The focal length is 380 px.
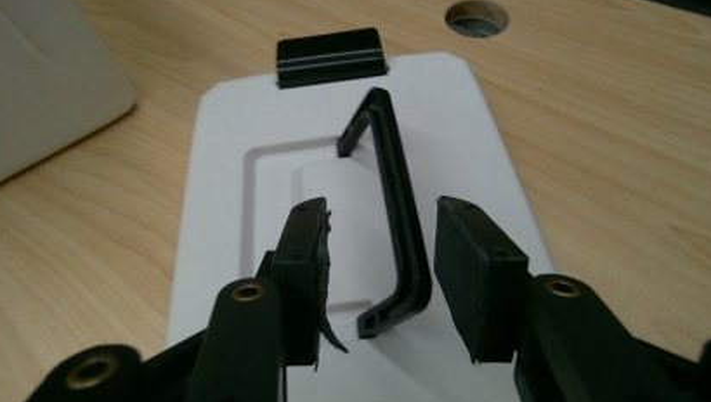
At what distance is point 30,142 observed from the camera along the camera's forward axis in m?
0.23

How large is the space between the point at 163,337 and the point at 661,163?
288 millimetres

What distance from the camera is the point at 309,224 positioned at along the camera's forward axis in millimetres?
88

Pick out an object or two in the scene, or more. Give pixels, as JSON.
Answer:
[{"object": "black lid handle", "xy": [392, 208]}]

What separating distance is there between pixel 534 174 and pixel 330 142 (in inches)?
4.72

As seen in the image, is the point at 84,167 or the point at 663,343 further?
the point at 84,167

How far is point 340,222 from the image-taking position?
19.0 centimetres

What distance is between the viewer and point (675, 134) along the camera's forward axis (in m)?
0.23

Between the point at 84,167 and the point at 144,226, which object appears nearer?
the point at 144,226

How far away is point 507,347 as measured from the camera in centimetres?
7.5

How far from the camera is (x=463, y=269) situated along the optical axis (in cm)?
8.1

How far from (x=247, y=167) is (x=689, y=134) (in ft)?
0.85

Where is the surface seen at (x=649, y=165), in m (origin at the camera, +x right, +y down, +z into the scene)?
(0.169, -0.020, 0.217)

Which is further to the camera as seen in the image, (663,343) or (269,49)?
(269,49)

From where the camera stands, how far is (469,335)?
3.11 inches

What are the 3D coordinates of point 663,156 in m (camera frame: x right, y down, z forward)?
(0.179, -0.026, 0.219)

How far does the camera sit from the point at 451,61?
0.24 m

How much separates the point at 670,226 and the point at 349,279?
0.17 m
